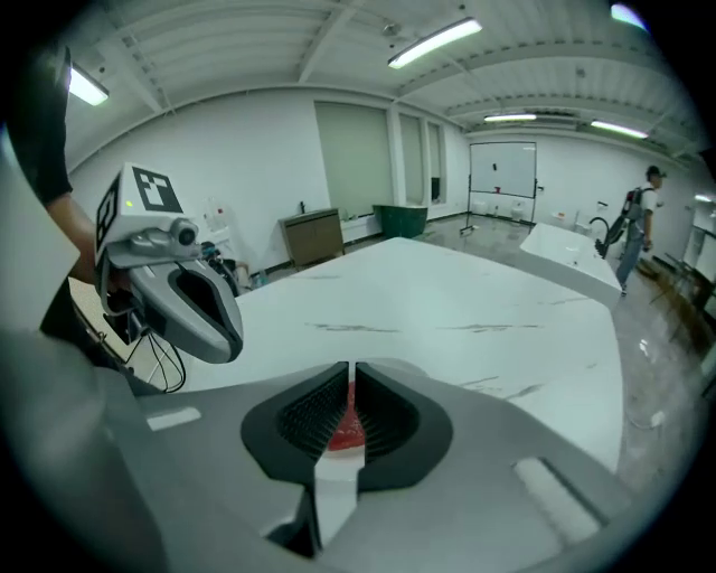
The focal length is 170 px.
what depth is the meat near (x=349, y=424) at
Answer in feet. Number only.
0.5
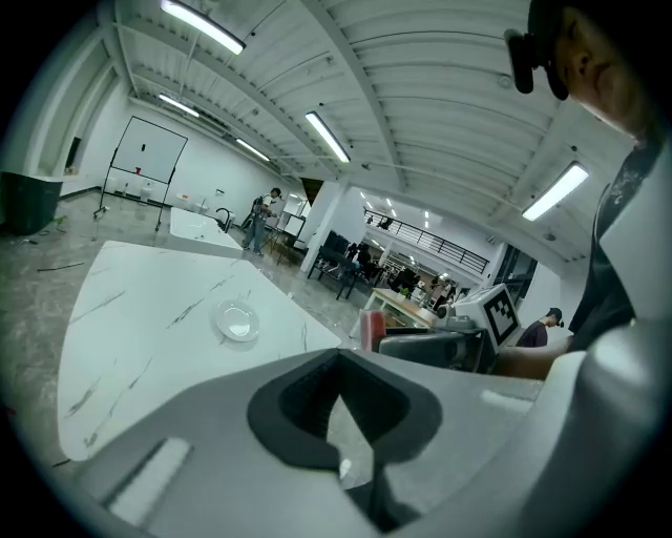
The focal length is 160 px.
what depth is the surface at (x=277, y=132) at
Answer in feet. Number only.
9.9
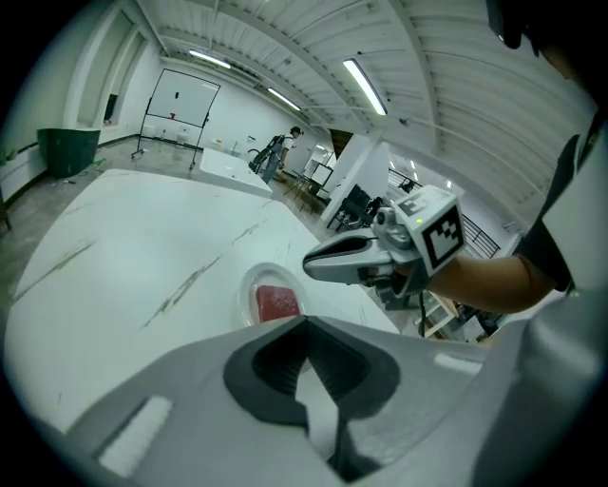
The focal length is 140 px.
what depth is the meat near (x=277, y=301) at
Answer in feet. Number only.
0.7
